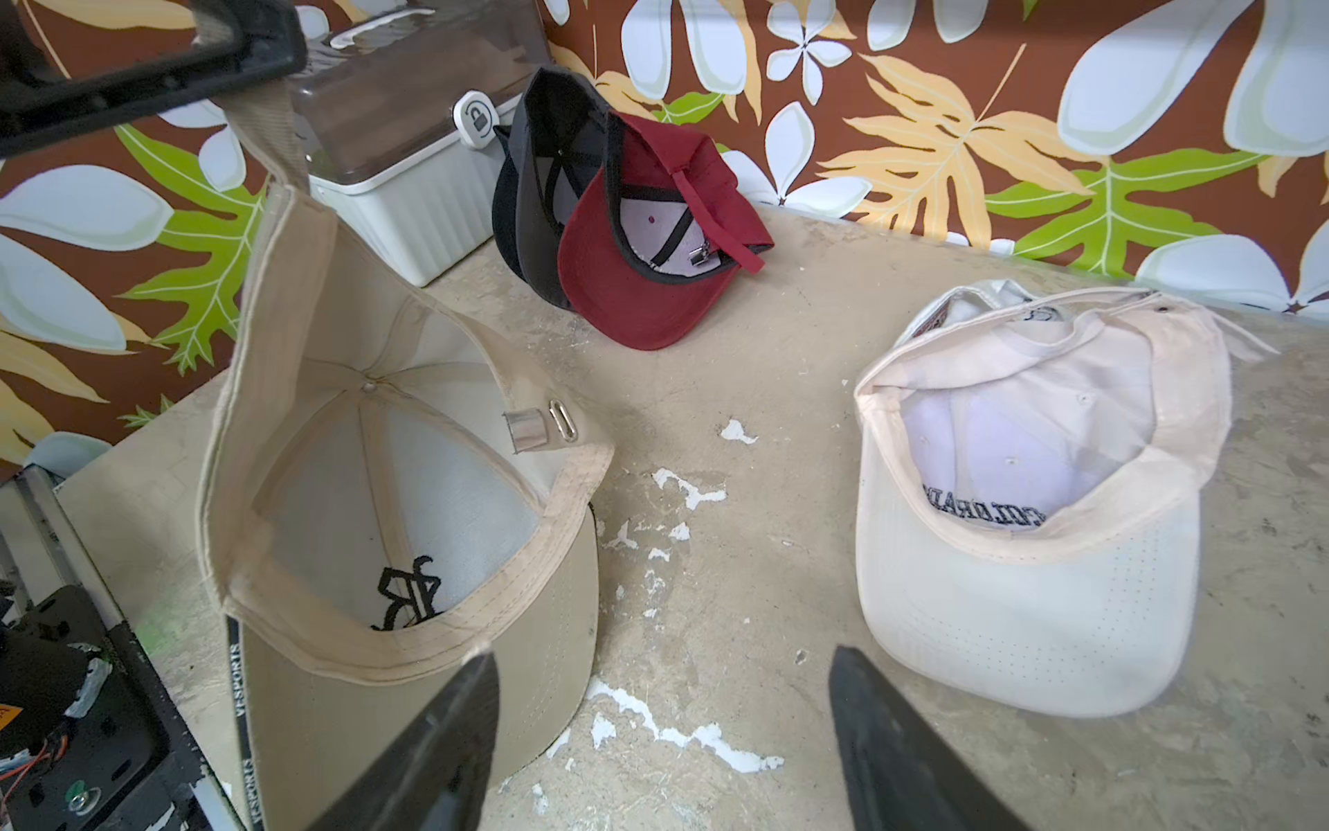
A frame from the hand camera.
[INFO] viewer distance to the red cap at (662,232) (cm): 56.9
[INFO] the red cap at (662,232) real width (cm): 17.2
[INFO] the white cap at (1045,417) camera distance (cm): 34.3
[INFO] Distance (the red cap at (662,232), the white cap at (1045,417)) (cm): 41.8
